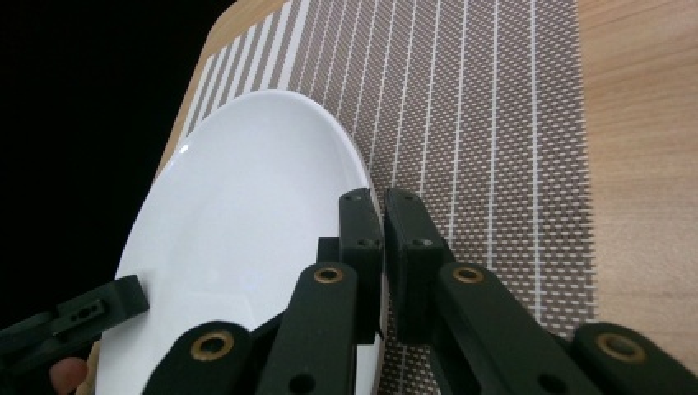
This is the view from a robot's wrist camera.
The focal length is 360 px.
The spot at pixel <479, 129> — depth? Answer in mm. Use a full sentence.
The spot at pixel <479, 129> lies at roughly 123 mm from the camera.
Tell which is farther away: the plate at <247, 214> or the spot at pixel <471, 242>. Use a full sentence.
Looking at the plate at <247, 214> and the spot at pixel <471, 242>, the one further back is the plate at <247, 214>.
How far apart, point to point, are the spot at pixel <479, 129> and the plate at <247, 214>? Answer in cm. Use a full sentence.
The vector from the spot at pixel <479, 129> to the plate at <247, 214> has a length of 12.6 cm.
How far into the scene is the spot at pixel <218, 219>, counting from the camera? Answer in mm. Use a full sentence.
Looking through the camera, the spot at pixel <218, 219> is about 209 mm away.
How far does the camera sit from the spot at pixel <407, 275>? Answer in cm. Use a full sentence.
From where the picture was taken, the spot at pixel <407, 275> is about 7.3 cm away.
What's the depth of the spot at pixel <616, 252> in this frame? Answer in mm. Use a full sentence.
The distance from the camera to the spot at pixel <616, 252> is 86 mm.
